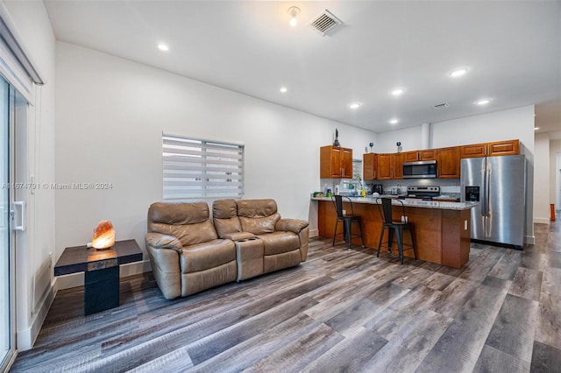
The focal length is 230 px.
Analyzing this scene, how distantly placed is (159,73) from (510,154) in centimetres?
655

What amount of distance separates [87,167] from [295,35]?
2941 mm

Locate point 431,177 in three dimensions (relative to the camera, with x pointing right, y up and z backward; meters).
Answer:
(3.71, 0.23, -5.71)

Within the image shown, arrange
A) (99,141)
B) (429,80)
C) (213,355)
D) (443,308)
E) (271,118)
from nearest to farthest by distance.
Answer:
1. (213,355)
2. (443,308)
3. (99,141)
4. (429,80)
5. (271,118)

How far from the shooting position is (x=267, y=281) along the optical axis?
2992mm

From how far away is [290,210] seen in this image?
4.96m

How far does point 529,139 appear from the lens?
184 inches

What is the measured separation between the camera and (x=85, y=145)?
9.36ft

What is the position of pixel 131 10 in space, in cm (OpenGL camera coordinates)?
(-144, 170, -225)

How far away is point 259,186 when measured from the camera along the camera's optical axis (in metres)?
4.45

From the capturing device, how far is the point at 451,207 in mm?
3279

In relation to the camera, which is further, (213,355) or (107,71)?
(107,71)

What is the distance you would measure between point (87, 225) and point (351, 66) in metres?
4.02

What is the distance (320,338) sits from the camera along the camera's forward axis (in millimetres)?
1878

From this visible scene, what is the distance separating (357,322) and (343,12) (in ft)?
9.53

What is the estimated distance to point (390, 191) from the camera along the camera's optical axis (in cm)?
693

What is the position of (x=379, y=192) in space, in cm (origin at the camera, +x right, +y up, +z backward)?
(300, -17, -701)

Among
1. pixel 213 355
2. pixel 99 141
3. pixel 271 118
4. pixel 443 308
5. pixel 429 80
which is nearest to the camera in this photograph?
pixel 213 355

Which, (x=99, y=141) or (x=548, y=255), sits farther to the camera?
(x=548, y=255)

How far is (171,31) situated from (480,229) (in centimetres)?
635

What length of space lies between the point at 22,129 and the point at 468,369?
364cm

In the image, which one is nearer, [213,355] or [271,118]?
[213,355]

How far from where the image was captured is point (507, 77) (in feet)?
11.4
